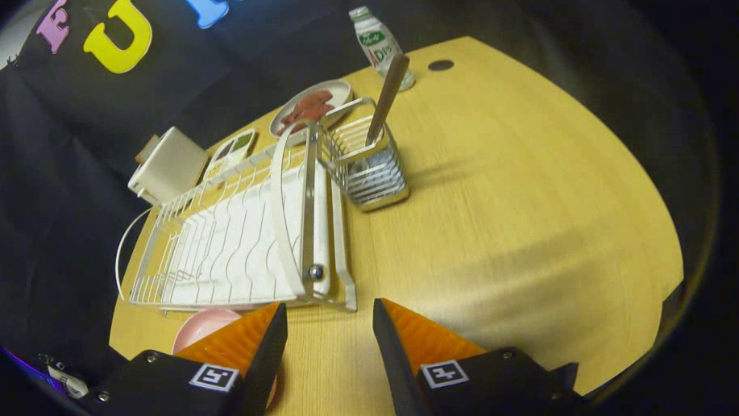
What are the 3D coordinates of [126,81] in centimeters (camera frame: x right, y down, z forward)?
(-77.2, -48.3, 47.6)

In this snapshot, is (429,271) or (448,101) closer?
(429,271)

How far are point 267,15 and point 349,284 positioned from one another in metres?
0.716

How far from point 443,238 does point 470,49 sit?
0.522m

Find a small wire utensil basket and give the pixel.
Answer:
[364,167]

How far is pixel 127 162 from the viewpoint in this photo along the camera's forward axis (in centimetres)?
73.5

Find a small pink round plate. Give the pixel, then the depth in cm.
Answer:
[204,323], 26.4 cm

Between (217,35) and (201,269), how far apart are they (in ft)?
2.226

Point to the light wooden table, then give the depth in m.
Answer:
(516,223), 0.213 m

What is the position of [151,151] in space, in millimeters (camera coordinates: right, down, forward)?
(-557, -170, 498)

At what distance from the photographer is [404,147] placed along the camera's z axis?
0.344 m

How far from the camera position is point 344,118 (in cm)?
47.0

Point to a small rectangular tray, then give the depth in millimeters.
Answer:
(234,148), 601 millimeters

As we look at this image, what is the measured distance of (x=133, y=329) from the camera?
0.340 meters

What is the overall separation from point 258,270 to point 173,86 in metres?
0.735

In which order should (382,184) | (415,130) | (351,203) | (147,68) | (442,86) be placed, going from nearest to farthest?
(382,184)
(351,203)
(415,130)
(442,86)
(147,68)

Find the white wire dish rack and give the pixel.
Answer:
(235, 230)

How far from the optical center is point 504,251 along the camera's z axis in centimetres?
20.3

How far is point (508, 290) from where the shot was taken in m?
0.181

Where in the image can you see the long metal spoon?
(389, 97)

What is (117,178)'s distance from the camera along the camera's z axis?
0.766 metres

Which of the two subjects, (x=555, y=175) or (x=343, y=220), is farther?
(x=343, y=220)

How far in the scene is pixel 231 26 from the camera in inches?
18.19
